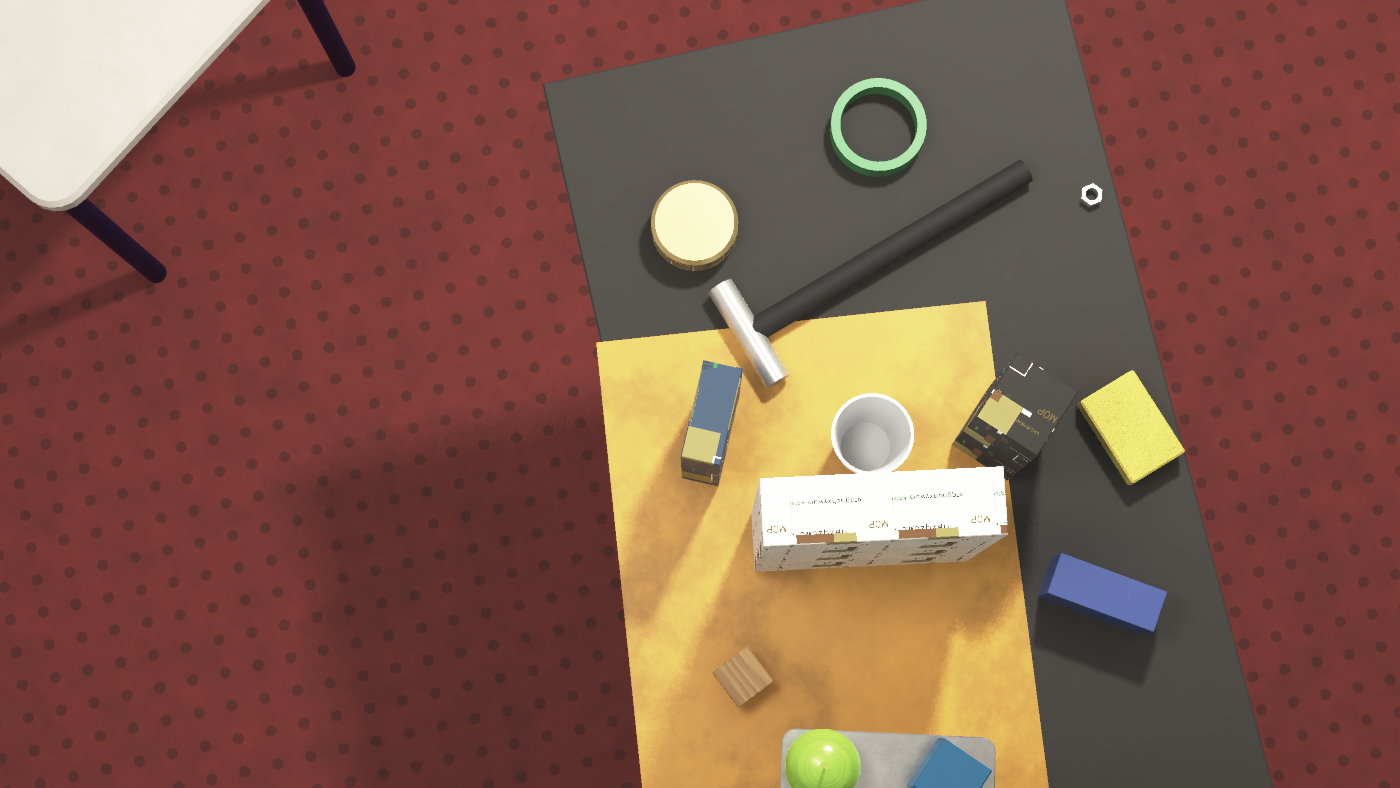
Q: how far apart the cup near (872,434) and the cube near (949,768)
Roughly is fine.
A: roughly 0.4 m
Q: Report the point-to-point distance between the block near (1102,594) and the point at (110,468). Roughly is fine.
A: roughly 1.5 m
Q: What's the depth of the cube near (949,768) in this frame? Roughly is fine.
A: roughly 1.9 m
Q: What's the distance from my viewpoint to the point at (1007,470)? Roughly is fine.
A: roughly 2.1 m
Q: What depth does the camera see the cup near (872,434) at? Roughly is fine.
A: roughly 2.2 m
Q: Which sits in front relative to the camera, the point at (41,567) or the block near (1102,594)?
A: the block near (1102,594)
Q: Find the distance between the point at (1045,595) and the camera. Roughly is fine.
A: roughly 2.1 m
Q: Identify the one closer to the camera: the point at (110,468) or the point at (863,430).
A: the point at (863,430)
